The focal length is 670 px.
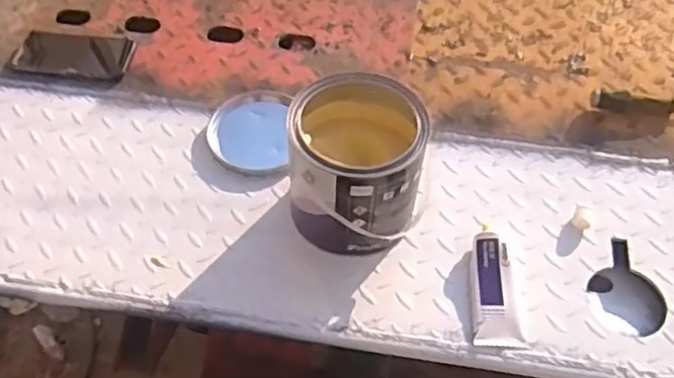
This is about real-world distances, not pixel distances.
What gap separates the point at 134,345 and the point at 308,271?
0.59 m

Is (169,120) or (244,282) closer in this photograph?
(244,282)

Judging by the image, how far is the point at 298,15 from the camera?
3.414ft

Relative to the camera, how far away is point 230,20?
1033 millimetres

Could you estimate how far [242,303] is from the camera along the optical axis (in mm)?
747

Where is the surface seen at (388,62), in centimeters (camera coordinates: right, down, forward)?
(7.4, -18.4, 97.7)

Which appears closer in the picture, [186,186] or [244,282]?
[244,282]

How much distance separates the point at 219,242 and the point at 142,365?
1.806 ft

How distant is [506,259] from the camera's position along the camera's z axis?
2.488 feet

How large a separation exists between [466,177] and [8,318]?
1.38 m

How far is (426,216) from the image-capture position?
823mm

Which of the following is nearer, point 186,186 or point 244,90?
point 186,186

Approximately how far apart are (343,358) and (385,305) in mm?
517

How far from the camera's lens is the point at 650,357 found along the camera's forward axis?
2.348 feet

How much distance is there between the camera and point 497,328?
0.73 meters

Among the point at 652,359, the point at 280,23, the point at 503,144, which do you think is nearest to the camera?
the point at 652,359

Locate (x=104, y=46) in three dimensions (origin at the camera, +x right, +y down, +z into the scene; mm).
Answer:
(-339, -208, 983)

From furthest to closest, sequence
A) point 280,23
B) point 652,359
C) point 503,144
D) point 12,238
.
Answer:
point 280,23 → point 503,144 → point 12,238 → point 652,359

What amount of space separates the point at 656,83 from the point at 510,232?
14.16 inches

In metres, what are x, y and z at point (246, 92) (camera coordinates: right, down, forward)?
(-0.123, -0.131, 0.915)

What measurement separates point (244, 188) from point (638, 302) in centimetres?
49.0

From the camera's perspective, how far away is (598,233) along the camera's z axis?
0.81 meters

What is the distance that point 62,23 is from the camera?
1021 millimetres
